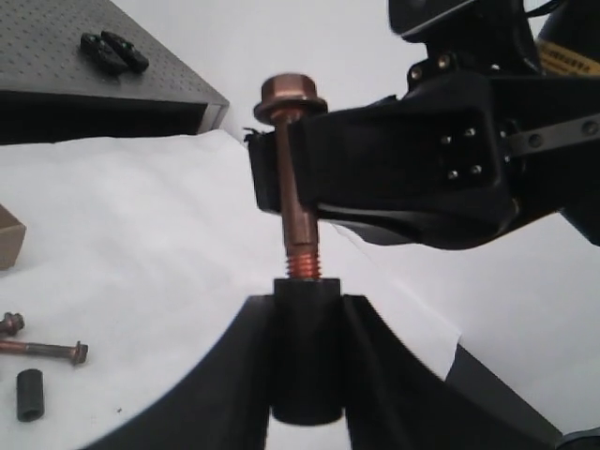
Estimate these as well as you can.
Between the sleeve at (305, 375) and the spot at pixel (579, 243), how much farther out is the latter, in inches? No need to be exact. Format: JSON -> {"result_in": 23}
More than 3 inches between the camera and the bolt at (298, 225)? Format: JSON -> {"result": true}
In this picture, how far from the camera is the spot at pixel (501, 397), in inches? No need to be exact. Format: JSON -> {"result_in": 29}
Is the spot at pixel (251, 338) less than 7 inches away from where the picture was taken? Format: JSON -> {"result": true}
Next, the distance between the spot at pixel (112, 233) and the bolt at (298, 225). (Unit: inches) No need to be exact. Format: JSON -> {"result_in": 19}
